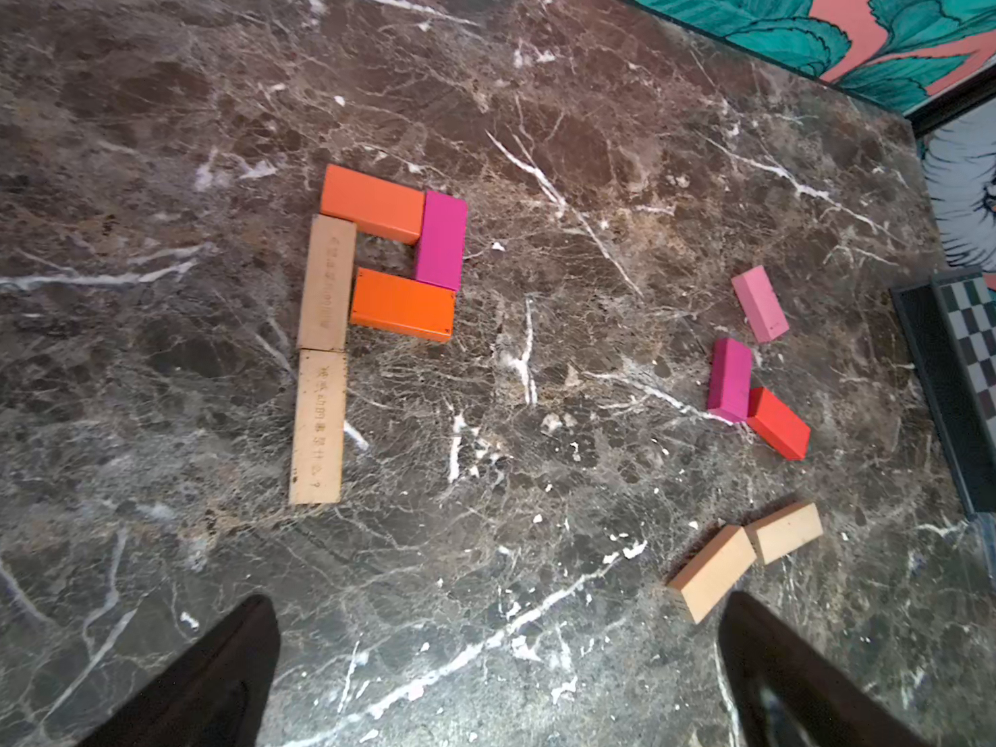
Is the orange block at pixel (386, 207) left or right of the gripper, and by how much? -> 6.6 centimetres to the left
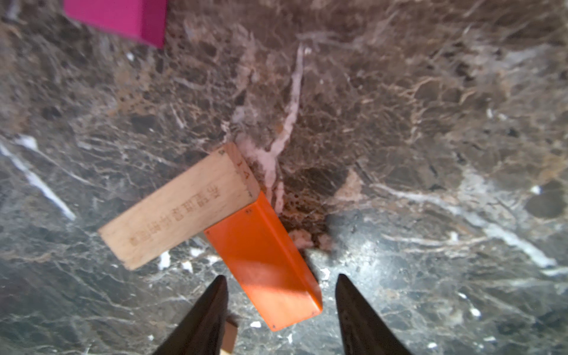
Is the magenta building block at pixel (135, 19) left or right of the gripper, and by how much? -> 5.0 centimetres to the left
